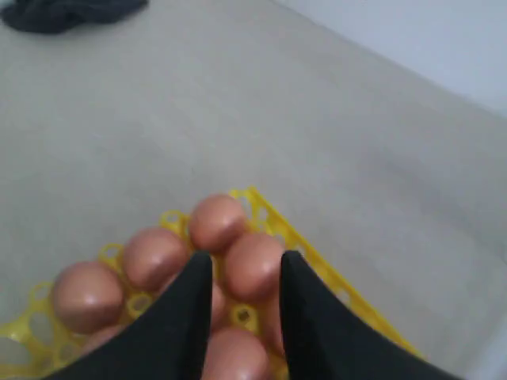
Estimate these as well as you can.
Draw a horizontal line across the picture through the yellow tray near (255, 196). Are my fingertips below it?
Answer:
Yes.
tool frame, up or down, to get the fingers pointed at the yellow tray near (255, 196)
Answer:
Move the gripper down.
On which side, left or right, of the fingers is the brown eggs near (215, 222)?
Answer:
I'm going with left.
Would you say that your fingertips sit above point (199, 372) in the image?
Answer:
Yes.
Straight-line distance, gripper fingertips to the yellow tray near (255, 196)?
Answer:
I'd put it at 0.248 m.
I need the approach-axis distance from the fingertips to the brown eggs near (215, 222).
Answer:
0.142 m more.
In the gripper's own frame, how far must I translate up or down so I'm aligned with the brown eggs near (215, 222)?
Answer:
It's 0.055 m down.
